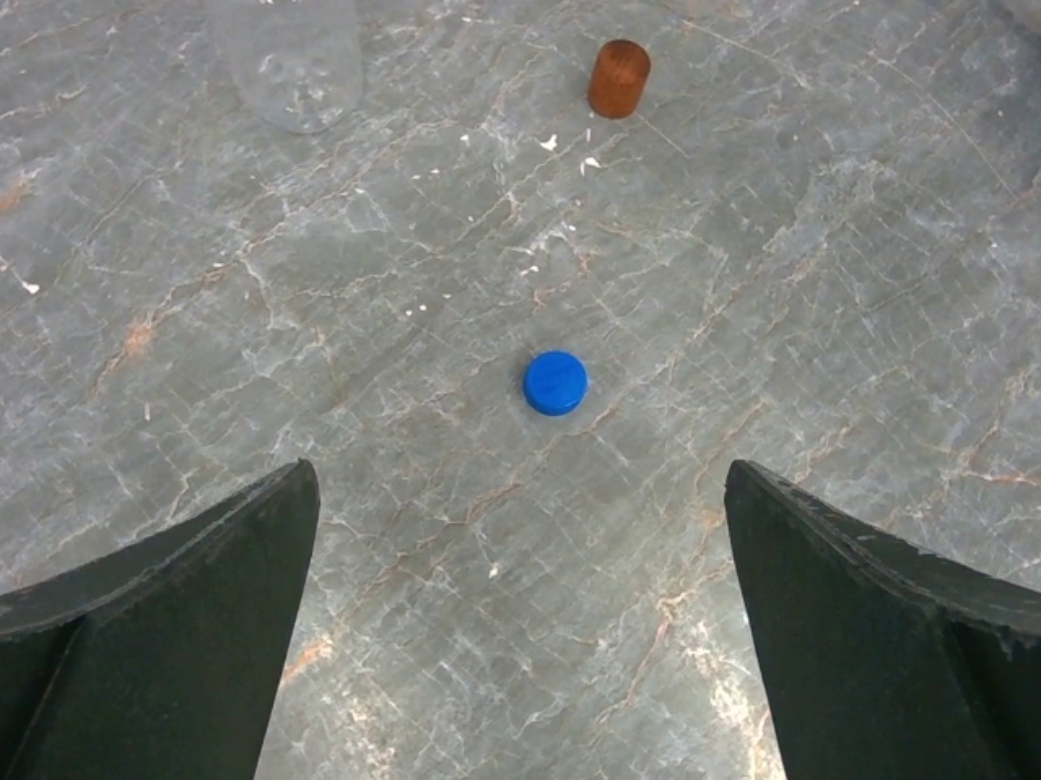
If someone looked at this image through the back of the sheet, on which side of the blue cap at 555,377 would they see the bottle at 287,39, left or right?

right

Which of the blue cap at 555,377 or the bottle at 287,39 does not have the other one to its left, from the camera's view?

the bottle

